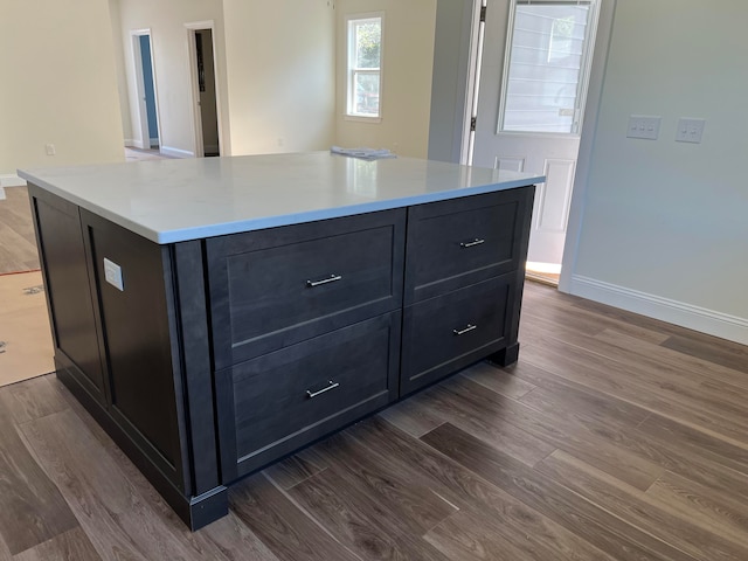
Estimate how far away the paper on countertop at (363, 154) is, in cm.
280.7
